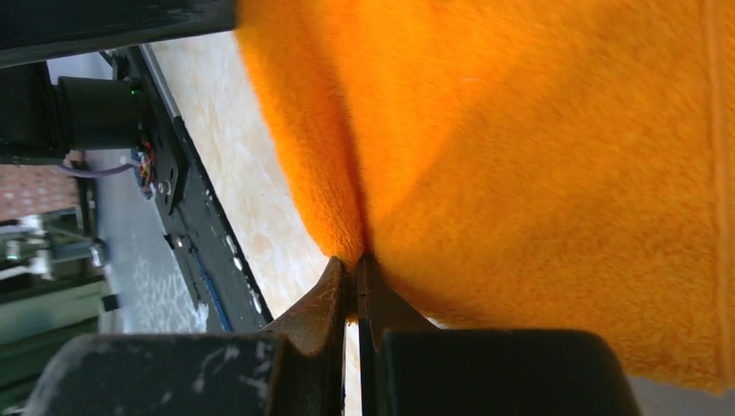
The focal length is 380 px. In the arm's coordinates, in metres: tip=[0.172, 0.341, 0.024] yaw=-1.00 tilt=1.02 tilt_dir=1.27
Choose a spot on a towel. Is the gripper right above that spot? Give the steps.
Towel: pixel (501, 130)
Spot straight below the gripper: (370, 258)
Offset right in the image ≈ 0.056 m
Offset up in the image ≈ 0.050 m
Image right, in the arm's axes = (cos(yaw), sin(yaw)) = (cos(-1.00), sin(-1.00)) = (0.540, -0.841)
Image up, in the arm's axes = (-sin(yaw), cos(yaw)) = (0.841, 0.540)
Move = offset right × image right + offset up × image up = 0.056 × (0.540, -0.841) + 0.050 × (0.841, 0.540) = (0.072, -0.020) m
Target = tip + move = (0.172, 0.341) + (0.072, -0.020) = (0.244, 0.321) m
Length of the move = √(0.072² + (-0.020)²) = 0.075 m
Lined up (within 0.02 m)? 0.075 ≥ 0.02, so no
